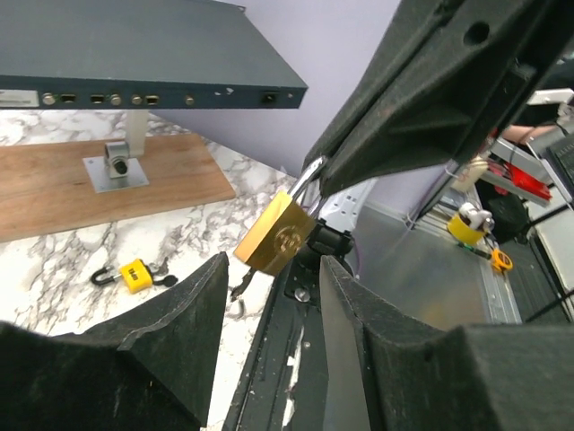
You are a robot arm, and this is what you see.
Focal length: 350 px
Give me the range from the camera to the surface at [137, 189]. (Unit: cm) Looking through the camera, the surface at [137, 189] is about 69.8 cm away.
Tell me how far into the scene the surface at [527, 234] sits, measured from the camera. (Unit: cm) The distance between the lens and the surface at [527, 234] is 279.4 cm.
Can you tell me which is farther away, the surface at [266, 189] or the surface at [507, 127]? Of the surface at [266, 189] and the surface at [507, 127], the one sitting further away is the surface at [266, 189].
Estimate how far the surface at [527, 234] lies from the surface at [266, 189] in the physical scene. (Unit: cm) From the surface at [266, 189] to the surface at [527, 234] it is 277.3 cm.
depth from camera for the surface at [500, 191]
(Unit: cm) Relative to the camera, the surface at [500, 191] sits at a depth of 132.8 cm.
Find the distance between the surface at [186, 79] and the camera. (Unit: cm) The camera is separated from the surface at [186, 79] by 45.5 cm.
I'd like the distance from the camera to the surface at [472, 36]. (Unit: cm) In this image, the depth of the surface at [472, 36] is roughly 12.9 cm.
